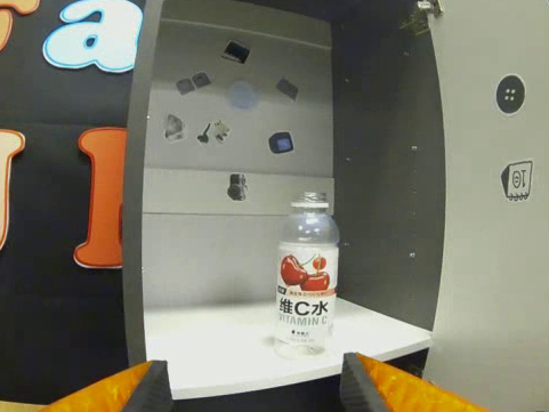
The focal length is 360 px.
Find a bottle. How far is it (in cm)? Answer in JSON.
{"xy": [311, 231], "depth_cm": 35.3}
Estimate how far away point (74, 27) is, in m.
0.640
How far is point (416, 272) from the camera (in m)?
0.447
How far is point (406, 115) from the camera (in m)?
0.476
